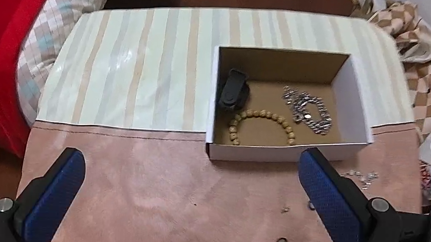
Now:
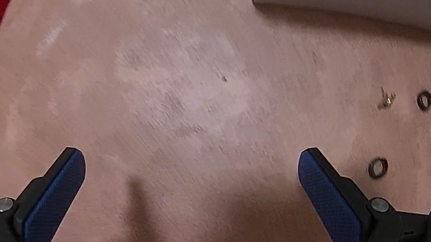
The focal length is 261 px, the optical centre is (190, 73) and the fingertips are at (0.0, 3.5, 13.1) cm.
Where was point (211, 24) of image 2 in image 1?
[186, 173]
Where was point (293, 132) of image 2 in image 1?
[232, 229]
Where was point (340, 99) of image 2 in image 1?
[259, 210]
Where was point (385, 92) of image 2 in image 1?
[285, 205]
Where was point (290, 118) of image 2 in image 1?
[231, 222]
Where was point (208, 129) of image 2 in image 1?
[187, 229]
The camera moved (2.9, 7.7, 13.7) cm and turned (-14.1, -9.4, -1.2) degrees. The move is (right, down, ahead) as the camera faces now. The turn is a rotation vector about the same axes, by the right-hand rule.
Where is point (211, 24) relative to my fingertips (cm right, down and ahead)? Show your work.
In image 1: (186, 173)
Lens distortion: too large to triangulate
Depth ≈ 17.3 cm
Right of the camera = (x − centre x) × depth / focal length = (211 − 190) × 17.3 / 261 = 1.4 cm
Down from the camera = (y − centre y) × depth / focal length = (24 − 73) × 17.3 / 261 = -3.2 cm
Offset = (right, down, depth) − fingertips = (1.4, -3.2, 17.3) − (0.0, 3.5, 13.1) = (1.4, -6.7, 4.2) cm
Between the fingers? no
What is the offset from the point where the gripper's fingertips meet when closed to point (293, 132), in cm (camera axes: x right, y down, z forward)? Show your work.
In image 1: (232, 229)
Lens distortion: too large to triangulate
Depth ≈ 13.9 cm
Right of the camera ≈ 5.9 cm
Down from the camera ≈ 3.4 cm
Offset = (right, down, depth) − fingertips = (5.9, 3.4, 13.9) − (0.0, 3.5, 13.1) = (5.9, -0.1, 0.8) cm
Between the fingers? no
